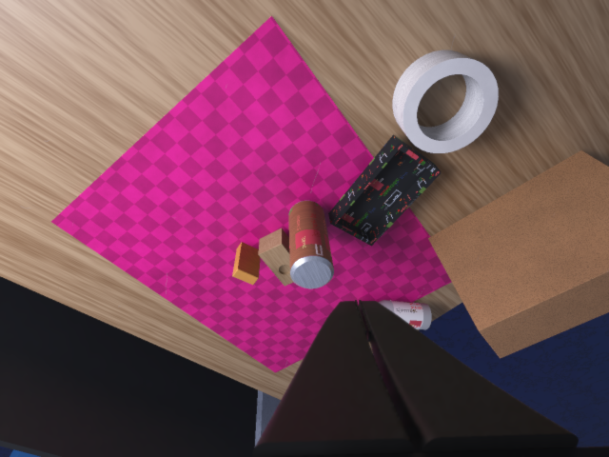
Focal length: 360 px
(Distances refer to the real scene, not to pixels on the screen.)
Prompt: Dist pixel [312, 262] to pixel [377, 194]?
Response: 0.164 m

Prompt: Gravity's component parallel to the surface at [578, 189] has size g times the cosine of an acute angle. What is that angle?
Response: 0°

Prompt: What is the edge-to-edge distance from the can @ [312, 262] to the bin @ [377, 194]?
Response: 0.007 m

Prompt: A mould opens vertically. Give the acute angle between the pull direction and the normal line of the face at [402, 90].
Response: 90°

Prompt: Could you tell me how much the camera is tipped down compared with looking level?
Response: 55°

